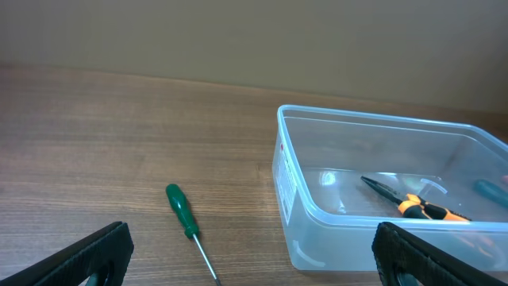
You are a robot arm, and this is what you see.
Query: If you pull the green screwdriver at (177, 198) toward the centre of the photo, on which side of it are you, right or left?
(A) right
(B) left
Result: (A)
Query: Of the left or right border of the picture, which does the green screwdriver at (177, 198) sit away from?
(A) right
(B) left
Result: (A)
